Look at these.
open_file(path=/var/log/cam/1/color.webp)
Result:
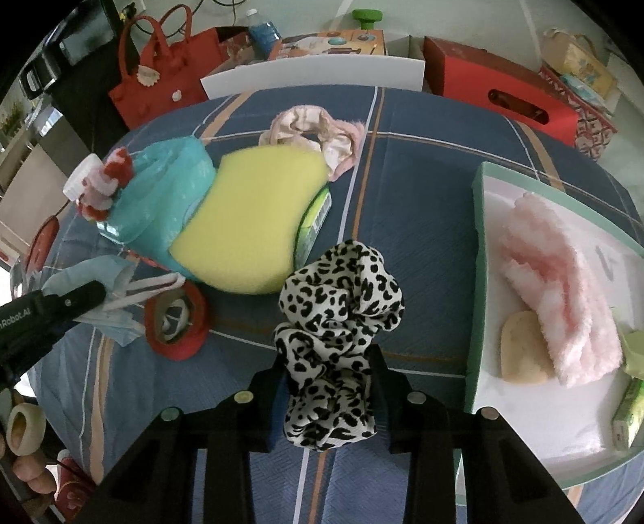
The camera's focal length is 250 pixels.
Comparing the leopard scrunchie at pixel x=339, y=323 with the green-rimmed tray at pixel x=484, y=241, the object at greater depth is the green-rimmed tray.
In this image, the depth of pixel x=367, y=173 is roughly 20 cm.
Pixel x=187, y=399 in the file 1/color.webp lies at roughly 13 cm from the camera.
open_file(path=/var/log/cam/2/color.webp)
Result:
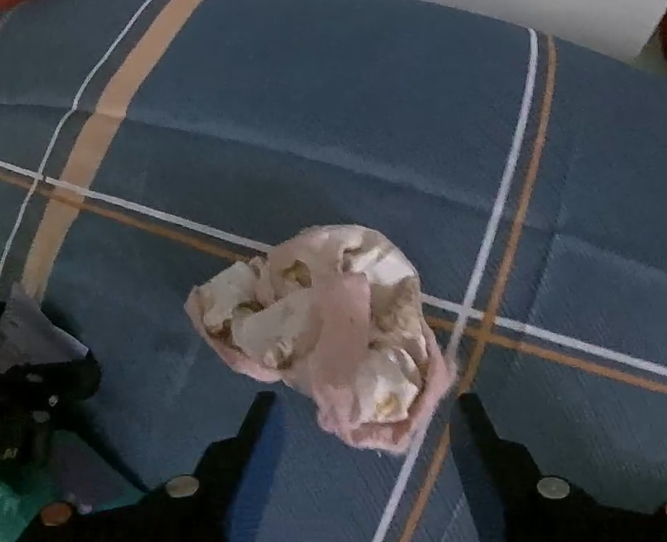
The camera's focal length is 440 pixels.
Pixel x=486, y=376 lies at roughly 15 cm from the camera.
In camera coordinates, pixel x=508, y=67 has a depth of 18 cm.
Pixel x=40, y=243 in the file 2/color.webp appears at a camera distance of 20 cm.
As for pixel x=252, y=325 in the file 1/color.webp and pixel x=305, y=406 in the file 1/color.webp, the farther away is pixel x=252, y=325 in the file 1/color.webp.
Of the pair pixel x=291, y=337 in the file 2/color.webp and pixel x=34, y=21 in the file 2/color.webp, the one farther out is pixel x=34, y=21 in the file 2/color.webp.
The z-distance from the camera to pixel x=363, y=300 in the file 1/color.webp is 10 cm.
